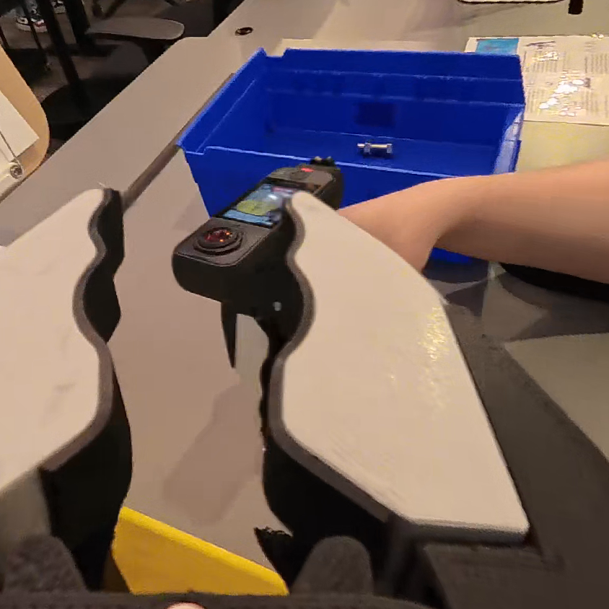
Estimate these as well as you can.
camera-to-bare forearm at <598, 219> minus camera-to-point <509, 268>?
-111 millimeters
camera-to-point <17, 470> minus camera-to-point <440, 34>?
-857 millimeters
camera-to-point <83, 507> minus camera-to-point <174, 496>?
-345 millimeters
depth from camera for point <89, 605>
53 millimeters
